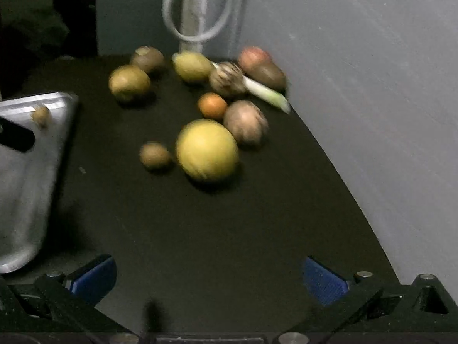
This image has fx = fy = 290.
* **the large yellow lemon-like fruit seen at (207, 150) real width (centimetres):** 6
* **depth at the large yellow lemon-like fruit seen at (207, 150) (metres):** 0.25
